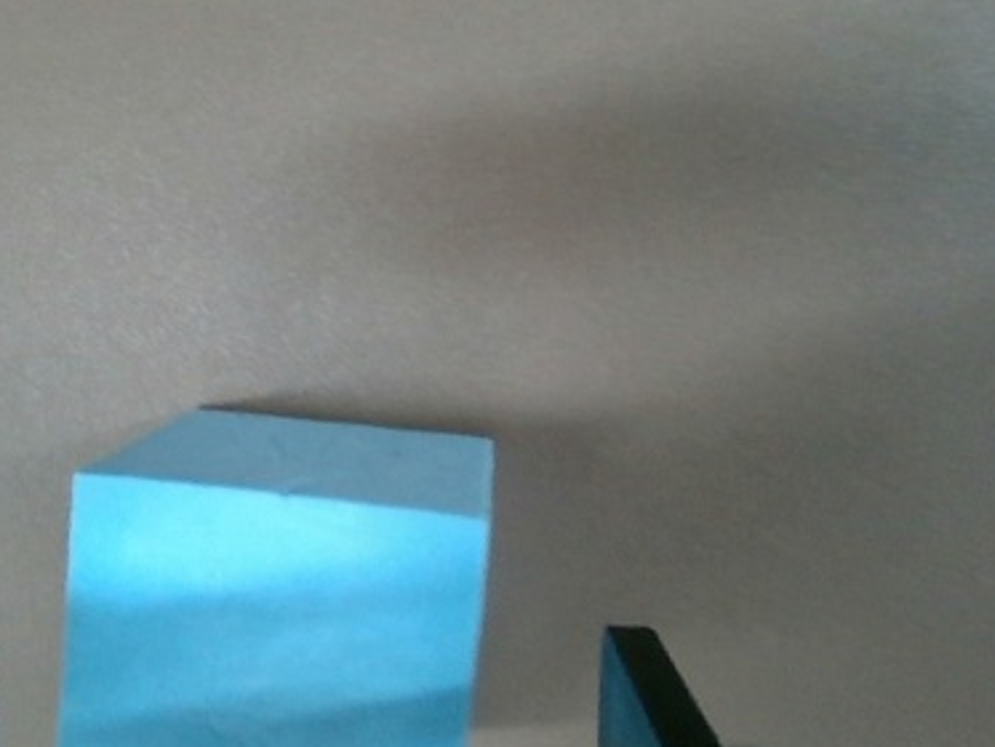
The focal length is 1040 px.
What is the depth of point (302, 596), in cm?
14.7
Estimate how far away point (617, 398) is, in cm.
19.9
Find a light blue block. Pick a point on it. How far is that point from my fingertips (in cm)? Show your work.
Where the fingertips would meet: pixel (295, 685), depth ≈ 16.4 cm
Light blue block: pixel (278, 574), depth ≈ 14.8 cm
Forward = object depth - fingertip depth = 14.8 - 16.4 = -1.6 cm
Right of the fingertips ≈ -0.1 cm
Down from the fingertips ≈ -2.2 cm
Straight-line distance = √(forward² + right² + down²) = √((-1.6)² + (-0.1)² + (-2.2)²) = 2.7 cm
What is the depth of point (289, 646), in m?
0.148
